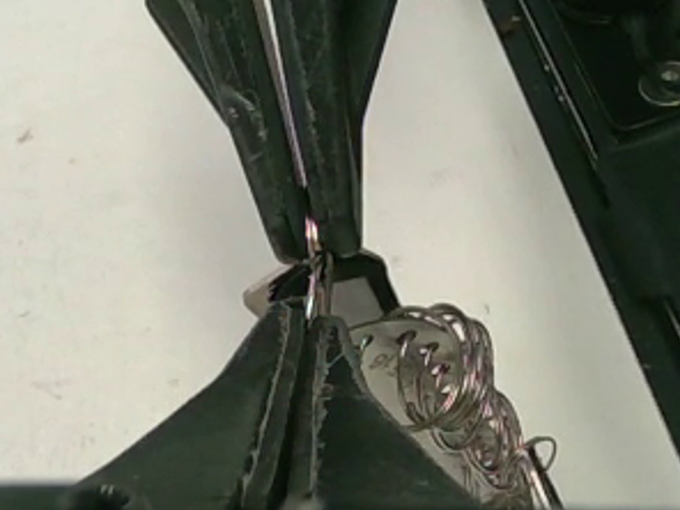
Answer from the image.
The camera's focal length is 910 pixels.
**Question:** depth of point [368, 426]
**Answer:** Estimated at 96 mm.

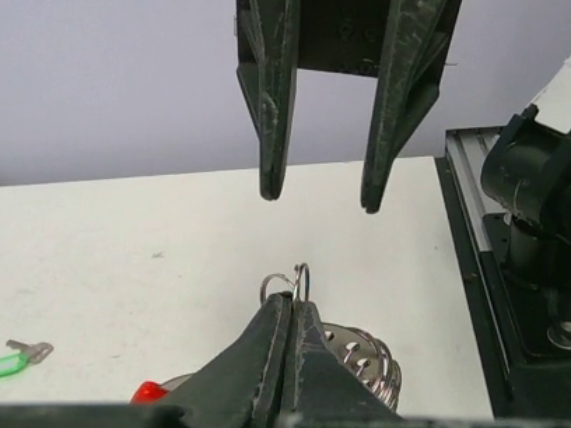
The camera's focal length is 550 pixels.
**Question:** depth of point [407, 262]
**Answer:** Estimated at 543 mm.

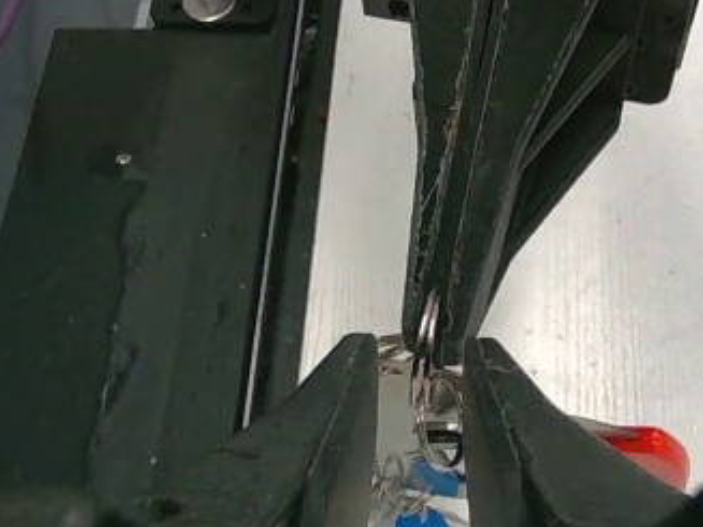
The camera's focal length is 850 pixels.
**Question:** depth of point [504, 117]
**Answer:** Estimated at 148 mm.

